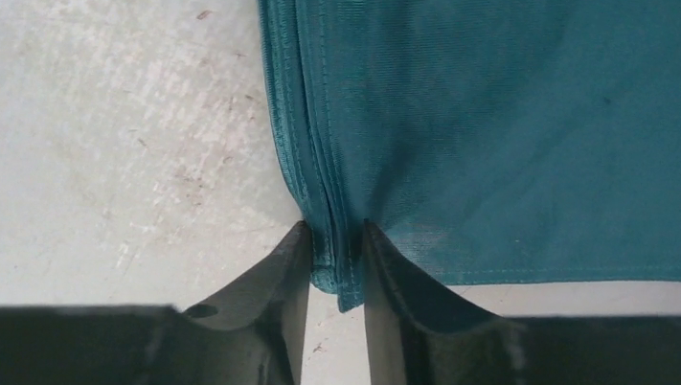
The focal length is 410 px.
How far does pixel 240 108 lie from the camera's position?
0.127 meters

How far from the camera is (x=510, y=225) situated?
6.12 inches

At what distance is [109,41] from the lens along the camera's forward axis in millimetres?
115

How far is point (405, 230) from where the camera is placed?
15.4cm

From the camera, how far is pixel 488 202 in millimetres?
149

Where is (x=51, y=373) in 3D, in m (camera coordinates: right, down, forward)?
(-0.021, 0.013, 0.030)

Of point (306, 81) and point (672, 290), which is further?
point (672, 290)

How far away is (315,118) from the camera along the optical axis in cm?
12.8

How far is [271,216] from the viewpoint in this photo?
0.150 m

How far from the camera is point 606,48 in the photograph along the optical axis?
12.0 centimetres

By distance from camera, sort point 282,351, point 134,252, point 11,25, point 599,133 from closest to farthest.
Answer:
point 282,351 < point 11,25 < point 599,133 < point 134,252

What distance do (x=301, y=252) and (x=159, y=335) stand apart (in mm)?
85

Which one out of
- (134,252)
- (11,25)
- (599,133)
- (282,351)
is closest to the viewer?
(282,351)

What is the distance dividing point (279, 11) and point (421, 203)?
79 millimetres

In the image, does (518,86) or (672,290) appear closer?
(518,86)

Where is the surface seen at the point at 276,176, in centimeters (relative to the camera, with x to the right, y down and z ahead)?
(-2.2, -0.5, 14.1)

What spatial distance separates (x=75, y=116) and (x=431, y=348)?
132 millimetres

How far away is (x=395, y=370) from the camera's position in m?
0.063

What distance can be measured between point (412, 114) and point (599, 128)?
0.207 feet

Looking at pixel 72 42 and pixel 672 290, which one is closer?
pixel 72 42

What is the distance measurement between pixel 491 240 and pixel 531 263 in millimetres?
22

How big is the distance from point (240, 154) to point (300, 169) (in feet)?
0.066

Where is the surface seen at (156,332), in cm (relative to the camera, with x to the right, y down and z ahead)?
(-1.4, 1.1, 3.2)
